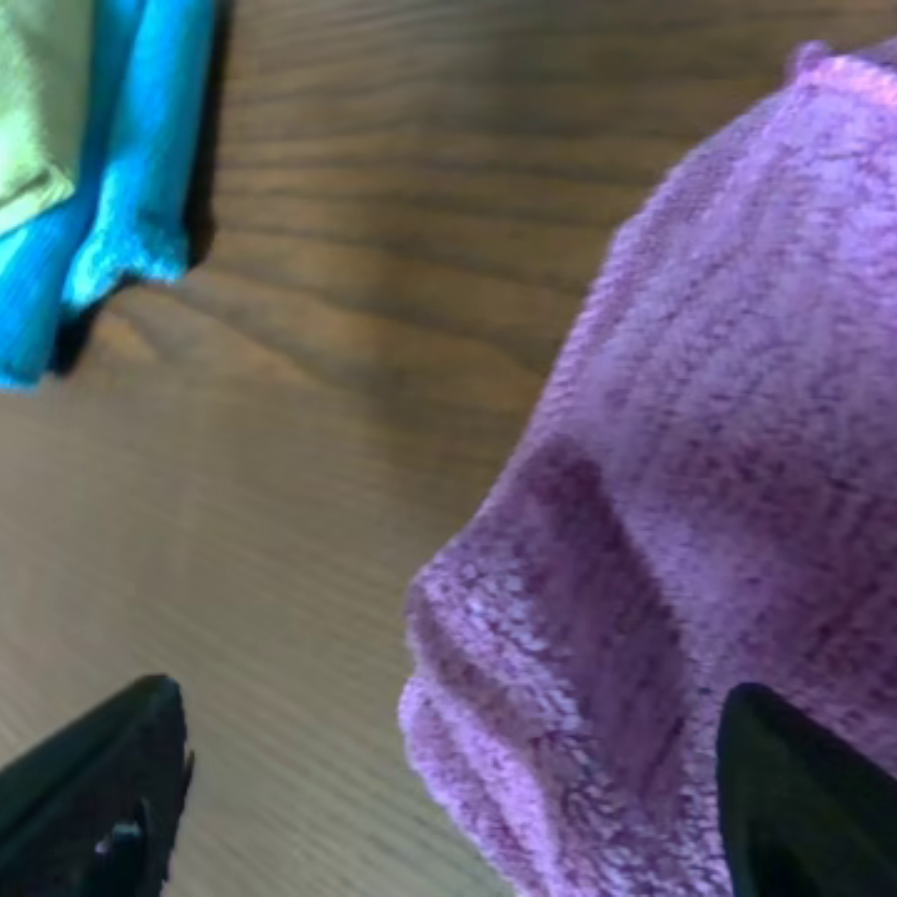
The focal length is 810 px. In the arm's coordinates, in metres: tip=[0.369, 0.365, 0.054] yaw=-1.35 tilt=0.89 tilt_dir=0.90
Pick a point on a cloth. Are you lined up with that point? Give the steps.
Cloth: pixel (870, 494)
Spot straight below the gripper: (502, 731)
Error right in the image ≈ 0.045 m
Error up in the image ≈ 0.027 m
Image right, in the arm's axes = (cos(yaw), sin(yaw)) = (cos(-1.35), sin(-1.35)) = (0.219, -0.976)
Image up, in the arm's axes = (-sin(yaw), cos(yaw)) = (0.976, 0.219)
Move = error right × image right + error up × image up = 0.045 × (0.219, -0.976) + 0.027 × (0.976, 0.219) = (0.036, -0.038) m
Target = tip + move = (0.369, 0.365) + (0.036, -0.038) = (0.405, 0.327) m
Length of the move = √(0.036² + (-0.038)²) = 0.052 m
Lined up (within 0.02 m)? 0.052 ≥ 0.02, so no
